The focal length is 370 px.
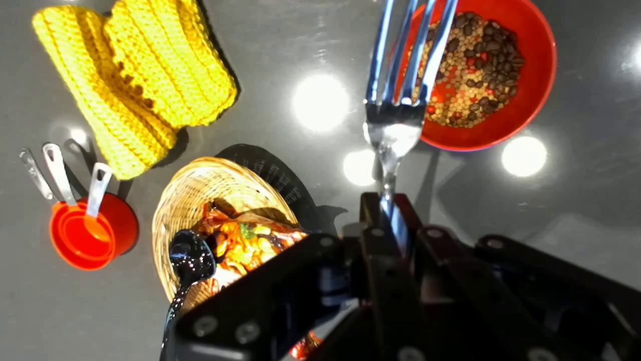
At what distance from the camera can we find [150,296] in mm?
505

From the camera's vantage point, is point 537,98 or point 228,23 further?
point 228,23

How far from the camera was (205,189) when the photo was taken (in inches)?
16.18

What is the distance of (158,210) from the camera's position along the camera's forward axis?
0.392 metres

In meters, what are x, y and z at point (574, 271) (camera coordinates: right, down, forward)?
(0.073, 0.026, 0.106)

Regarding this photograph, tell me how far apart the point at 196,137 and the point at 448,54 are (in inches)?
11.36

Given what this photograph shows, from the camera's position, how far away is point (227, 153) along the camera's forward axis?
0.429m

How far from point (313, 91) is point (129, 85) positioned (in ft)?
0.627

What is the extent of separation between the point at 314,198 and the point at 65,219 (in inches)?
11.78

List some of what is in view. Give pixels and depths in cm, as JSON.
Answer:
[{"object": "black spoon", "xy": [193, 257], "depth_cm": 40.7}, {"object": "red bowl", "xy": [538, 80], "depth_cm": 32.6}, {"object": "wicker basket", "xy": [172, 205], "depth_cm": 39.9}, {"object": "silver fork", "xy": [395, 130], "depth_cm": 15.6}]

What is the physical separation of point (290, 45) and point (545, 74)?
0.798 feet

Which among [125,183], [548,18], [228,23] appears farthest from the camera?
[125,183]

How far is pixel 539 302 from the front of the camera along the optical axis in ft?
0.351

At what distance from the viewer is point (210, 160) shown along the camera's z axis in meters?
0.356

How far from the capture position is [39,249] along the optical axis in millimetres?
515

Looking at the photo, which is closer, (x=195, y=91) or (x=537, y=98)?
(x=537, y=98)

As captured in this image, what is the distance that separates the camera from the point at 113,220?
438 mm

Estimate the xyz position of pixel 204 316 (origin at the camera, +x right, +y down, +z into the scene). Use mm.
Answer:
(-27, 32, 87)
